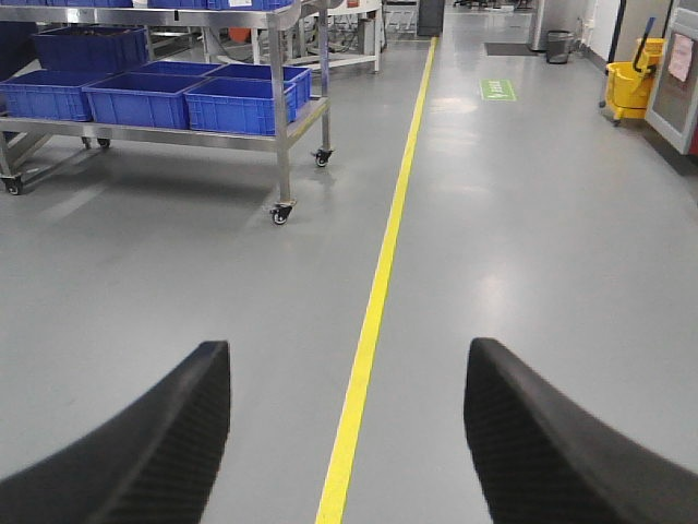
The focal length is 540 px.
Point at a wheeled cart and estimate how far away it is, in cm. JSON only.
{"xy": [37, 131], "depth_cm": 250.5}
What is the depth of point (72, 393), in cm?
152.8
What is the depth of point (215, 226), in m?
2.42
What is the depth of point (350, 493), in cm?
125.7
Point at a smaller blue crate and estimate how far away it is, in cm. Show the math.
Pixel: (224, 104)
Edges: (187, 102), (274, 108)
Span in pixels = √((274 - 187)² + (108 - 102)²) = 87 px
Physical span ≈ 38.7 cm
Distance = focal length × physical span / span in pixels = 540 × 38.7 / 87 = 240.2 cm
